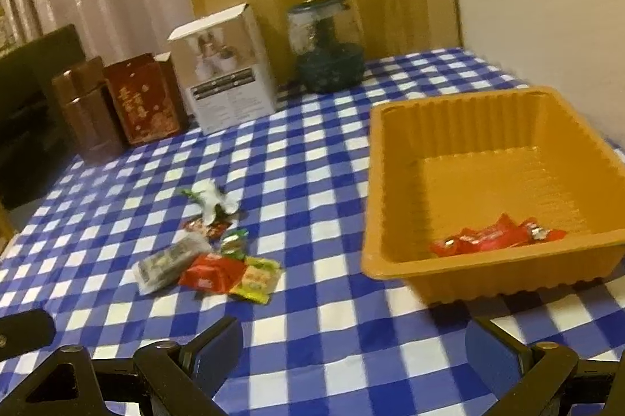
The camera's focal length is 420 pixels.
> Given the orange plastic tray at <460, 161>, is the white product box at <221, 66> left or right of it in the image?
Left.
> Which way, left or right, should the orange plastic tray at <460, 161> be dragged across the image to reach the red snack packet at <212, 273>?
Left.
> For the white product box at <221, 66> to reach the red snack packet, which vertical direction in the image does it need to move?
Down.
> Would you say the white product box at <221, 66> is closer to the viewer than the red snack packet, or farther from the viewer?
Farther.
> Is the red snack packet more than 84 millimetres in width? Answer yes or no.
No.
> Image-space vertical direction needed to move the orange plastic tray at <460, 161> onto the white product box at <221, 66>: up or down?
Up.
